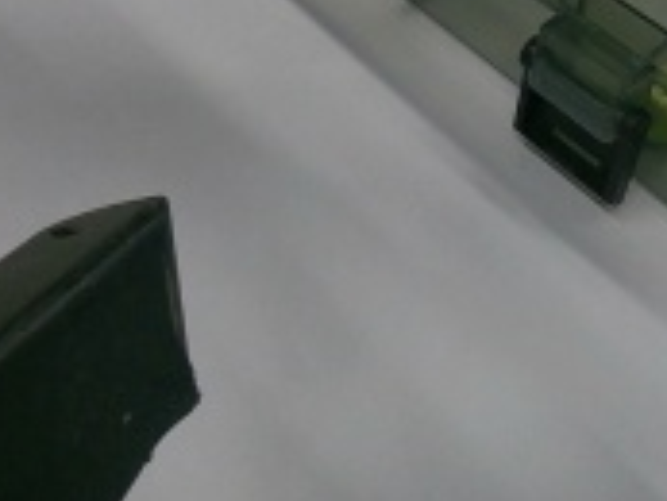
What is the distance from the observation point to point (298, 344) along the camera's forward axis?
15.3 cm

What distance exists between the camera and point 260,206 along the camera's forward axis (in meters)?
0.170

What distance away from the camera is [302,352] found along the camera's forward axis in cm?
15.2

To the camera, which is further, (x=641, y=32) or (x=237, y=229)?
(x=237, y=229)

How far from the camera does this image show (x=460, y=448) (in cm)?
13.9

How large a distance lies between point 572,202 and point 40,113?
11.2 centimetres

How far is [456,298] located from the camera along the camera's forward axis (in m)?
0.154

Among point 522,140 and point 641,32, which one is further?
point 522,140

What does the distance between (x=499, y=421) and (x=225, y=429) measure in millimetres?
45

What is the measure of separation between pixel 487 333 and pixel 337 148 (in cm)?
5.2

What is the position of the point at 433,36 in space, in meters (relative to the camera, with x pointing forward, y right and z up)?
(0.190, 0.023, 0.049)

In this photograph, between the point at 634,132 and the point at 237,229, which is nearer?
the point at 634,132

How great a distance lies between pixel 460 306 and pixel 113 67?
0.096 meters

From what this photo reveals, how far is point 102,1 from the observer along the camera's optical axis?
206mm

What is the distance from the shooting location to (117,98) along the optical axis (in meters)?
0.189

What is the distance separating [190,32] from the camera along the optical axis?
198 millimetres

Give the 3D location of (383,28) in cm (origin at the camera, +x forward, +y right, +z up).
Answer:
(19.3, 1.2, 5.1)

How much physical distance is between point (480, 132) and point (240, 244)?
0.175 ft

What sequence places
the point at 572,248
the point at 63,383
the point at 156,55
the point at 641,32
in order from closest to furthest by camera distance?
1. the point at 63,383
2. the point at 641,32
3. the point at 572,248
4. the point at 156,55

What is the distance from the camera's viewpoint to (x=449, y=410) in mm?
143

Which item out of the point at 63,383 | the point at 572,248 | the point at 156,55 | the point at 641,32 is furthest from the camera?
the point at 156,55

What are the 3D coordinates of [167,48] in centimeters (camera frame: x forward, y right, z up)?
(19.6, -3.6, 4.6)

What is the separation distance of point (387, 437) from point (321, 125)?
0.069 meters
